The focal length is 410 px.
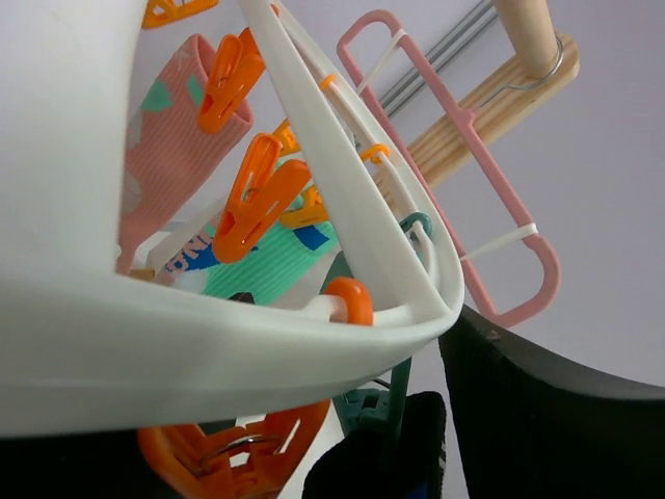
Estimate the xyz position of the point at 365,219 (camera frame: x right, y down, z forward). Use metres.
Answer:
(0.008, -0.009, 0.121)

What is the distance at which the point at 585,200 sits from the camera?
24.15 inches

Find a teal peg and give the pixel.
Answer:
(400, 411)

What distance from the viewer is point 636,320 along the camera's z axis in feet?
1.89

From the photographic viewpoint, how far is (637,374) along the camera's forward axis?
0.57 m

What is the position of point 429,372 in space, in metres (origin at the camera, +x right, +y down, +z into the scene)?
(0.169, 0.226, 0.747)

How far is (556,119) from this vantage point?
25.08 inches

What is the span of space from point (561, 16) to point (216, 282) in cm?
68.8

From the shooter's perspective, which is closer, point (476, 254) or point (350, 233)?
point (350, 233)

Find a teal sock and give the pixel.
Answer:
(270, 265)

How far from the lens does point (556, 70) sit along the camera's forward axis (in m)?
0.32

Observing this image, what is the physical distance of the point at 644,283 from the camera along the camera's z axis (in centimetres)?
57.2

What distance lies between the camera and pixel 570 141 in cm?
62.6

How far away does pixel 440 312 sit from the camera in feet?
0.34

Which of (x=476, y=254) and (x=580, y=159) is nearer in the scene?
(x=476, y=254)

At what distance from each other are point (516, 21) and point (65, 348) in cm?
31.2

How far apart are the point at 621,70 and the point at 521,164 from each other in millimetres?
189

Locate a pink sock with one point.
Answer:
(171, 146)

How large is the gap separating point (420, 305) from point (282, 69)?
0.11m

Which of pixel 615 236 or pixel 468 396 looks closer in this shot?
pixel 468 396
